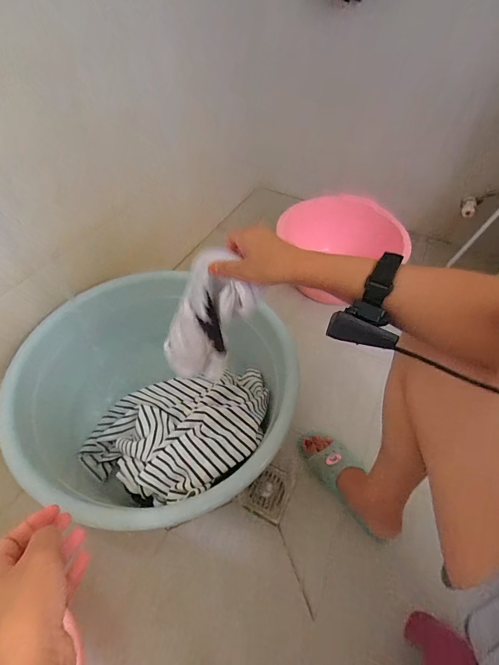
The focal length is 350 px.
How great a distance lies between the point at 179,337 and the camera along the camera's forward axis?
1.692ft

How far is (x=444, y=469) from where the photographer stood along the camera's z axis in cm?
45.5

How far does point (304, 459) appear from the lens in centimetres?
76.2

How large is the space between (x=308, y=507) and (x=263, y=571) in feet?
0.470

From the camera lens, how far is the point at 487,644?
0.351 meters

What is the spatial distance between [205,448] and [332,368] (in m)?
0.365

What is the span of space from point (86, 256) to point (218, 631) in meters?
0.801

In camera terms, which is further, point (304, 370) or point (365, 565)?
point (304, 370)

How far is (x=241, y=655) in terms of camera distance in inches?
22.89

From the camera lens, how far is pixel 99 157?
72.5cm

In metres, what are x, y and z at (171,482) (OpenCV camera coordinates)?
(-0.132, 0.254, 0.592)

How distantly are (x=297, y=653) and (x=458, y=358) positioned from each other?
1.870 feet

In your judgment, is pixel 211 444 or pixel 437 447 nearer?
pixel 437 447

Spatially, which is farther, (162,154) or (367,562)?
(162,154)

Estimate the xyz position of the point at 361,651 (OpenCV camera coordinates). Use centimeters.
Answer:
(18.3, 52.4, 57.3)

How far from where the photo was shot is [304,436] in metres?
0.782

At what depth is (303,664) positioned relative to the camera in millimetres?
571

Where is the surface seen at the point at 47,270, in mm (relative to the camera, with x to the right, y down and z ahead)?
(-412, -126, 711)

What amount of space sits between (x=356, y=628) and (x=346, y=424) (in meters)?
0.355

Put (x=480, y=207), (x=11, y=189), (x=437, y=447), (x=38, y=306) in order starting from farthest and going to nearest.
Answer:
1. (x=480, y=207)
2. (x=38, y=306)
3. (x=11, y=189)
4. (x=437, y=447)

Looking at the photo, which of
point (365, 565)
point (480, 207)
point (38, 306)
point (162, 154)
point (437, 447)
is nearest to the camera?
point (437, 447)

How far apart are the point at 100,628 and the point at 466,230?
1.508 m

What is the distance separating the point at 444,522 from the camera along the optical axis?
0.445m
